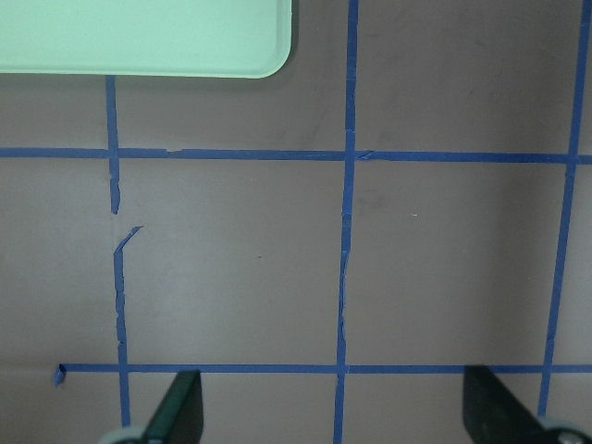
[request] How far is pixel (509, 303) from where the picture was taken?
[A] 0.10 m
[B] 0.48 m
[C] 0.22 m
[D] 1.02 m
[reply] [B]
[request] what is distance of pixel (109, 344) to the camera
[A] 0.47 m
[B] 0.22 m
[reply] [A]
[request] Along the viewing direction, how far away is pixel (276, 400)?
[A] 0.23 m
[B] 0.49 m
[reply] [B]
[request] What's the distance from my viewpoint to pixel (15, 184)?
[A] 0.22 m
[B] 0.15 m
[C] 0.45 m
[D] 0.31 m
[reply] [C]
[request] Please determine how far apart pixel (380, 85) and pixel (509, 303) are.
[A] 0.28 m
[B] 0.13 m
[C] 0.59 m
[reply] [A]
